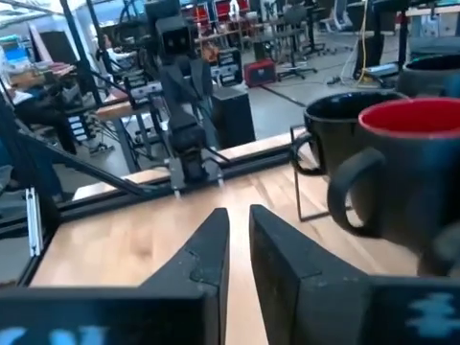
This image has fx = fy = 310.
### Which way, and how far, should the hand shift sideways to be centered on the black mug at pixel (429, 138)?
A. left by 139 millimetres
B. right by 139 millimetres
B

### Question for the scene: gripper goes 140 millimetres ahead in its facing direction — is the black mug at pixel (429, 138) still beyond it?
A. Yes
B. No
B

